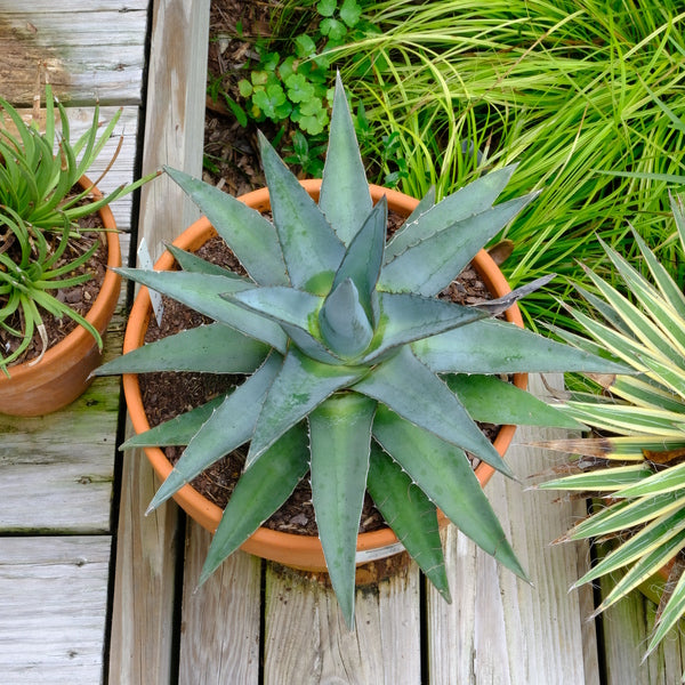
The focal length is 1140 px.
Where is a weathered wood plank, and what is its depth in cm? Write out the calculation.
Position in the image: (219, 617)
Opposite edges: (204, 530), (222, 682)
Size in pixels = sqrt((222 - 204)^2 + (682 - 530)^2) = 153 px
Actual size ≈ 13.7 cm
Depth = focal length * actual size / size in pixels = 1140 * 13.7 / 153 = 102.1 cm
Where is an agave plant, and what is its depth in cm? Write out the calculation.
Position in the image: (349, 362)
Opposite edges: (263, 138), (445, 595)
Size in pixels = sqrt((445 - 263)^2 + (595 - 138)^2) = 492 px
Actual size ≈ 33.9 cm
Depth = focal length * actual size / size in pixels = 1140 * 33.9 / 492 = 78.5 cm
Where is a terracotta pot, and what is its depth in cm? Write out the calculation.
Position in the image: (206, 508)
Opposite edges: (254, 553), (319, 183)
Size in pixels = sqrt((319 - 254)^2 + (553 - 183)^2) = 376 px
Actual size ≈ 30.0 cm
Depth = focal length * actual size / size in pixels = 1140 * 30.0 / 376 = 91.0 cm
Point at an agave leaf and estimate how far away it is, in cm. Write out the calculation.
Position in the image: (339, 484)
Opposite edges: (344, 393), (348, 626)
Size in pixels = sqrt((348 - 344)^2 + (626 - 393)^2) = 233 px
Actual size ≈ 16.0 cm
Depth = focal length * actual size / size in pixels = 1140 * 16.0 / 233 = 78.3 cm
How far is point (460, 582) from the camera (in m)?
1.04
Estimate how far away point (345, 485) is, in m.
0.78
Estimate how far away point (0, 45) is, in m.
1.14
